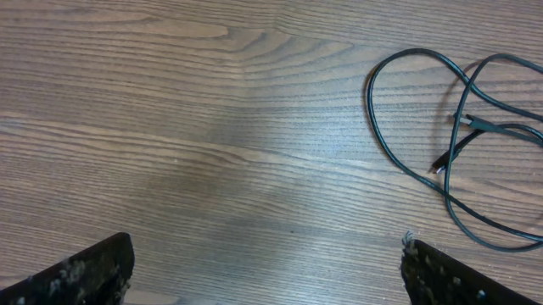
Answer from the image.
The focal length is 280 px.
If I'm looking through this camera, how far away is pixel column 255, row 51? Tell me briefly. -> About 0.285 meters from the camera.
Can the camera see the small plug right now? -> Yep.
